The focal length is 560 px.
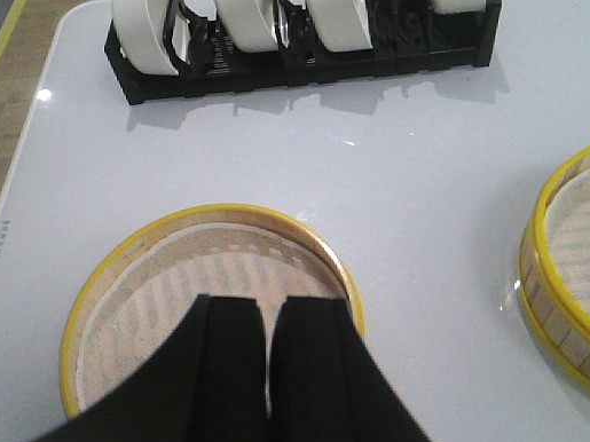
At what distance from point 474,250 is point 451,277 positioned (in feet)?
0.110

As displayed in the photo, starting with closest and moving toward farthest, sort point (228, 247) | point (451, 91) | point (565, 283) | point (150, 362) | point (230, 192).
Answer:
point (150, 362) < point (565, 283) < point (228, 247) < point (230, 192) < point (451, 91)

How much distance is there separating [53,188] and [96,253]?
10.5 cm

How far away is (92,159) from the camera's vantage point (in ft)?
1.954

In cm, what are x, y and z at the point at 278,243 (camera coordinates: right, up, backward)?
(-1.3, -1.9, -46.6)

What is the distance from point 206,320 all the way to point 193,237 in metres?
0.381

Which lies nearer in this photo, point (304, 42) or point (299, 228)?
point (299, 228)

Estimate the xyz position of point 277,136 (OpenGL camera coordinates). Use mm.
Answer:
(-18, 88, -584)

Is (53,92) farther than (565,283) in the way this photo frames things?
Yes

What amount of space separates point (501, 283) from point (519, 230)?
5.5 centimetres

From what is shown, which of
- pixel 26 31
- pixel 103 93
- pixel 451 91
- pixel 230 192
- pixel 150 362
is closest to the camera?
pixel 150 362

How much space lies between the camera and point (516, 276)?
461mm

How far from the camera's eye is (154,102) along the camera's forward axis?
637mm

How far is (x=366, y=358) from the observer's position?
0.096m

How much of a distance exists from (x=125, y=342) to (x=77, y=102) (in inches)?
13.32

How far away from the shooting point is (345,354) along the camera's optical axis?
0.097 metres

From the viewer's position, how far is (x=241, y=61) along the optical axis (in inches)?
24.22

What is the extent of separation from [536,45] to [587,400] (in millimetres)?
380

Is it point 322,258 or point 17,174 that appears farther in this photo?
point 17,174

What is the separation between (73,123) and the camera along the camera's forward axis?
0.631 metres

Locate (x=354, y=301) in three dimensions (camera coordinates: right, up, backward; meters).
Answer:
(0.042, -0.057, -0.399)

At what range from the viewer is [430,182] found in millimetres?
528

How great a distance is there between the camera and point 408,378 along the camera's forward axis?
0.427 meters
